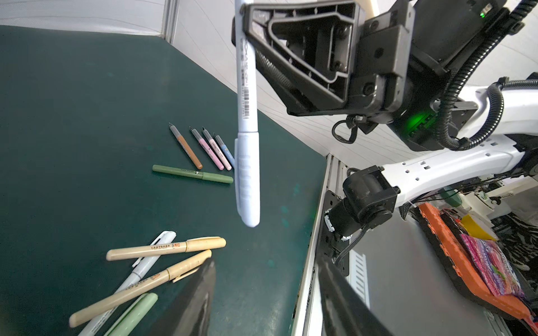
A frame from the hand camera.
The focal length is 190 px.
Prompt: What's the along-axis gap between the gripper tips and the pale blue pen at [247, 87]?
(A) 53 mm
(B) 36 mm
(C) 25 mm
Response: (A)

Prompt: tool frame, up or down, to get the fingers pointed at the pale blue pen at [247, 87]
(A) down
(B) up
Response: (B)

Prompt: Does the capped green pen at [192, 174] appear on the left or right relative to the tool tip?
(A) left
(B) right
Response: (A)

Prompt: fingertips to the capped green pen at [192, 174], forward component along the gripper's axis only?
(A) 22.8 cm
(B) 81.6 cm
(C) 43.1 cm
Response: (A)

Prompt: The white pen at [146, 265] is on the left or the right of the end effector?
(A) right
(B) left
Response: (B)

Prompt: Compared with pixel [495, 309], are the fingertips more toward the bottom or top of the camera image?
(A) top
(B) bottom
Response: (A)

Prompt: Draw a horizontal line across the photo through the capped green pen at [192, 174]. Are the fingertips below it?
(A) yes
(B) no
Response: (A)

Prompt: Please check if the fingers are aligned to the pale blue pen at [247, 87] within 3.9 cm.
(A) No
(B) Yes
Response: (A)

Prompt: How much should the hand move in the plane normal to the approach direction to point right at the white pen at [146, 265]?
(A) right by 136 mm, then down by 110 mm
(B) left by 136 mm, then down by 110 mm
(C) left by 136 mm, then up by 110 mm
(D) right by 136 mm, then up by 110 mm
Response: (B)

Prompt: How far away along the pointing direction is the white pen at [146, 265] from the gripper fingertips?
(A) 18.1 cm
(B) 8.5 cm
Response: (B)

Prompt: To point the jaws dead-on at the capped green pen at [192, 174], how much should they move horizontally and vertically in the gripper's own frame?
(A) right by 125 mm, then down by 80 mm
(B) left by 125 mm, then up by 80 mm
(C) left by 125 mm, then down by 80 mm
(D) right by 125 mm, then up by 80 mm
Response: (C)

